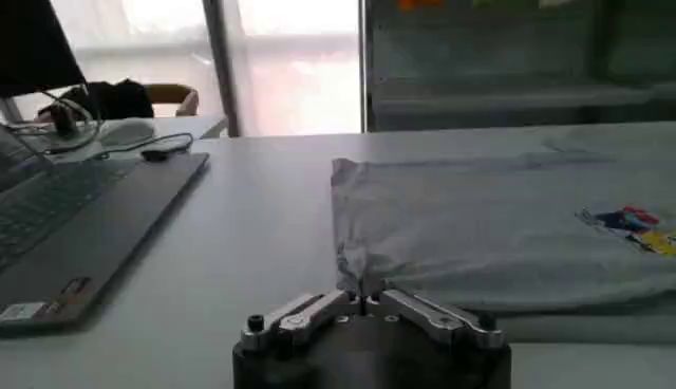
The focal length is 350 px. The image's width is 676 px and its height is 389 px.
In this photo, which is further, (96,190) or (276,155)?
(276,155)

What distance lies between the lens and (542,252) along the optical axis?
30.6 cm

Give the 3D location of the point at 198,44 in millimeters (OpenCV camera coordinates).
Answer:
(-690, -750, 1692)

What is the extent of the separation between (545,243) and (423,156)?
9.76 inches

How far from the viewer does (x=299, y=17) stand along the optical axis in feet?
5.194

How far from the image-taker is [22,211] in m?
0.406

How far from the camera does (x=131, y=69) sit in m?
1.763

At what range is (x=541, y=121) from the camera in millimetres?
1510

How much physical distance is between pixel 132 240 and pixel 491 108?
111.8 centimetres

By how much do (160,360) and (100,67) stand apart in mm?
2045

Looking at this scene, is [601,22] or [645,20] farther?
[601,22]

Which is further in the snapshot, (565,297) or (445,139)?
(445,139)

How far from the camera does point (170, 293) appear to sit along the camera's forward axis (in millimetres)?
286

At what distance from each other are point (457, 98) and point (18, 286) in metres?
1.159

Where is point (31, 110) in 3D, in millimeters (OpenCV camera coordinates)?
(-1587, -454, 1783)

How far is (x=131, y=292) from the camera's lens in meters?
0.289

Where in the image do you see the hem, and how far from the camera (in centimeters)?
(359, 277), 25.3 centimeters

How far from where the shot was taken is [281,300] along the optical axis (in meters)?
0.273
